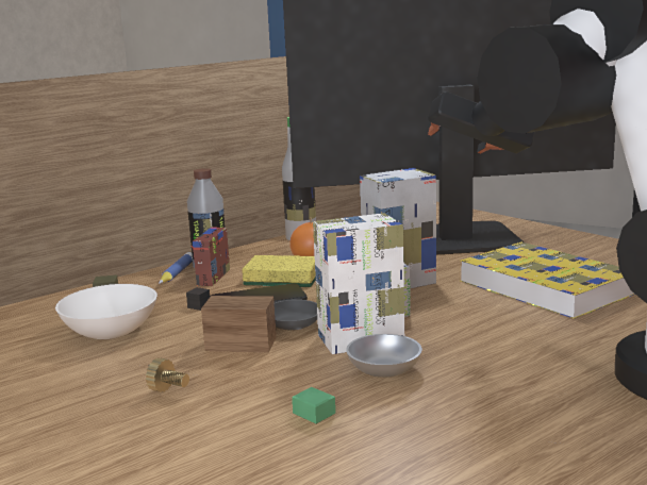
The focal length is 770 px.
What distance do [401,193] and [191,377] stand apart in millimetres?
422

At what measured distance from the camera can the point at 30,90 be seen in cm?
133.9

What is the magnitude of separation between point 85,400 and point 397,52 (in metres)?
0.784

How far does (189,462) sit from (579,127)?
3.152 feet

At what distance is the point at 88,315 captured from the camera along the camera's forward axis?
1.102 m

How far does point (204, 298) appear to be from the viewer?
1.145 meters

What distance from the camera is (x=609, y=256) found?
130.0 centimetres

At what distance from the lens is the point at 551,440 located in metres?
0.762

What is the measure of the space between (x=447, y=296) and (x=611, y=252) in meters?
0.349

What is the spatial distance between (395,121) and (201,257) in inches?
16.45

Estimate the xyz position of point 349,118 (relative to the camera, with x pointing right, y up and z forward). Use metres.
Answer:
(0.045, 0.216, 1.352)

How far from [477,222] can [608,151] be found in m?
0.265

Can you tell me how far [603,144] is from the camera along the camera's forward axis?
1.400m

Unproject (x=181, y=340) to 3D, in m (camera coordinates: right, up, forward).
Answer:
(-0.191, -0.132, 1.034)

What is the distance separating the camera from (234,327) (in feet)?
3.223

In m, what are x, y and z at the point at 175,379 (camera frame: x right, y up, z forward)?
(-0.169, -0.156, 0.874)

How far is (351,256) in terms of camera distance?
0.945 m

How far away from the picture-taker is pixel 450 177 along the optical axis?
136.8cm
